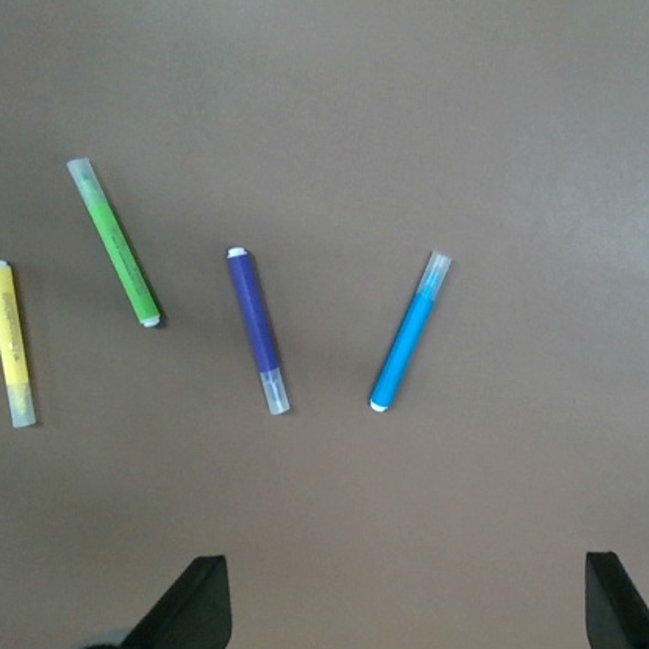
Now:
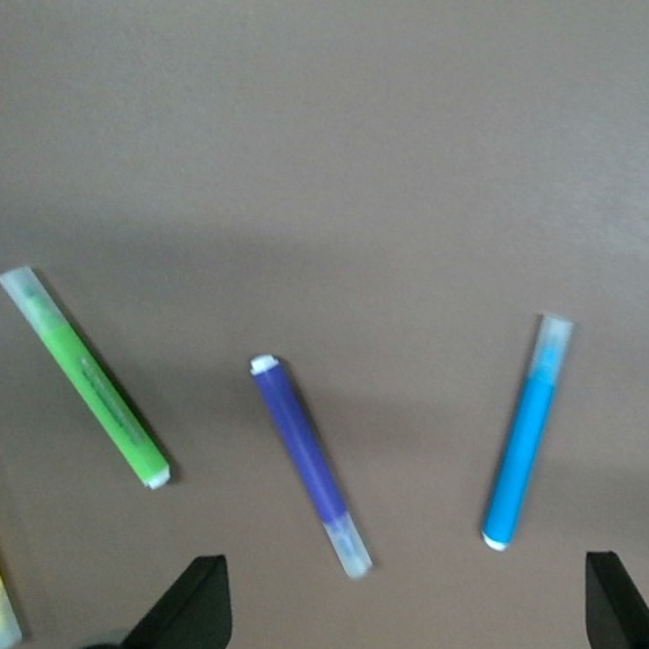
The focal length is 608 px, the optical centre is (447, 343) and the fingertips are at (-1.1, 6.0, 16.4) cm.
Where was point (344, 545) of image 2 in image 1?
[272, 390]
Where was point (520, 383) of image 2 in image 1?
[411, 296]
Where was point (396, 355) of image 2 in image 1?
[328, 262]
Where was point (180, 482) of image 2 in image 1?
[165, 327]
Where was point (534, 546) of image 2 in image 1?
[404, 413]
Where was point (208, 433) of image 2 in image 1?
[190, 295]
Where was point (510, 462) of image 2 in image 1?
[396, 351]
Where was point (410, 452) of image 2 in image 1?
[328, 333]
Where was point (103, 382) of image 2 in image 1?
[125, 248]
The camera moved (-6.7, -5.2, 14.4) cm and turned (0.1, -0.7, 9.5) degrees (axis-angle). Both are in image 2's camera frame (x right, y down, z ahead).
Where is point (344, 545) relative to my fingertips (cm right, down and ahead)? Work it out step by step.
Match in image 1: (272, 390)
Lens distortion: small
Corrected for the turn = (272, 390) rotated by (-0.1, 0.7, -9.5) degrees = (290, 418)
Shift in y = 418 - 545 = -127 px
Pixels from centre = 418 - 343 = 75 px
Depth = (focal length * move down - pixels from centre * move ahead) / shift = (608 * (-5.2) - 75 * 14.4) / (-127) = (-3161.6 - 1080) / (-127) = -4241.6 / (-127) = 33.4 cm
Right of the camera = (x - centre x) * depth / focal length = (344 - 447) * 33.4 / 608 = -5.7 cm
Down from the camera = (y - centre y) * depth / focal length = (545 - 343) * 33.4 / 608 = 11.1 cm
Offset = (right, down, depth) - fingertips = (-5.7, 11.1, 33.4) - (-1.1, 6.0, 16.4) = (-4.6, 5.1, 17.0) cm
Between the fingers? no
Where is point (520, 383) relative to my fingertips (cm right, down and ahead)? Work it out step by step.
Match in image 1: (411, 296)
Lens distortion: small
Corrected for the turn = (411, 296) rotated by (-0.1, 0.7, -9.5) degrees = (411, 303)
Shift in x = 411 - 520 = -109 px
Pixels from centre = 411 - 447 = -36 px
Depth = (focal length * move right - pixels from centre * move ahead) / shift = (608 * (-6.7) - (-36) * 14.4) / (-109) = (-4073.6 - (-518.4)) / (-109) = -3555.2 / (-109) = 32.6 cm
Right of the camera = (x - centre x) * depth / focal length = (520 - 447) * 32.6 / 608 = 3.9 cm
Down from the camera = (y - centre y) * depth / focal length = (383 - 343) * 32.6 / 608 = 2.1 cm
Offset = (right, down, depth) - fingertips = (3.9, 2.1, 32.6) - (-1.1, 6.0, 16.4) = (5.0, -3.9, 16.2) cm
Between the fingers? no
